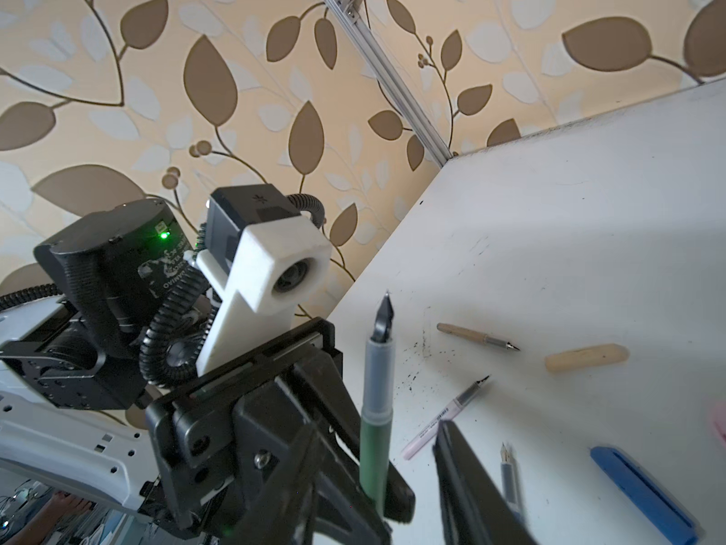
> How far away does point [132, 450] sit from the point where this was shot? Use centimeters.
36.2
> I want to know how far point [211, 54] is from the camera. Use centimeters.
61.6
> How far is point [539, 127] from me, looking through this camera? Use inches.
22.7
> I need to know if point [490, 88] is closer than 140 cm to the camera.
Yep
